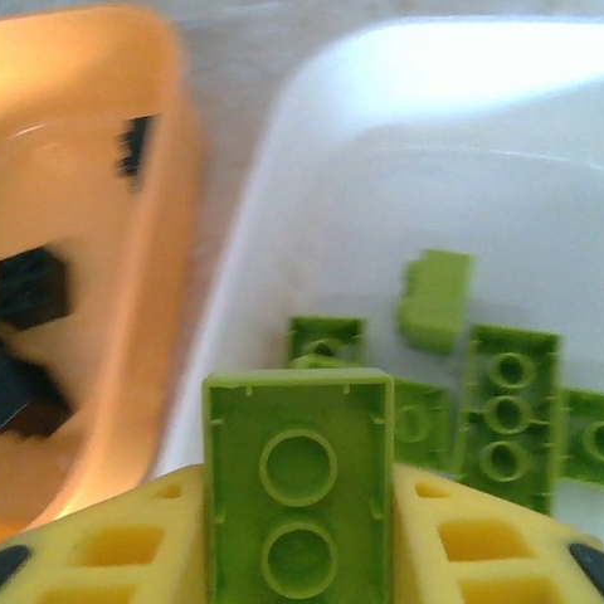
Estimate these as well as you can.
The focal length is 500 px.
Question: Shift needed to aim at the lime green brick at pixel [297, 439], excluding any forward motion? (in inches) Reply in plain English.
Answer: In its own frame, the gripper should go toward the lime green brick at pixel [297, 439] by 0.0 inches to the right and 0.8 inches up.

Question: Tell me the end-effector-frame translation to the white tray at pixel [524, 145]. (in inches) Reply in plain English.
Answer: My fingers reach the white tray at pixel [524, 145] once I move 4.2 inches to the right, 1.7 inches up and 6.3 inches forward.

Question: Compute the depth of the lime green brick at pixel [297, 439] in camera coordinates. (in inches) Reply in plain English.
Answer: The lime green brick at pixel [297, 439] is at a depth of 3.1 inches.

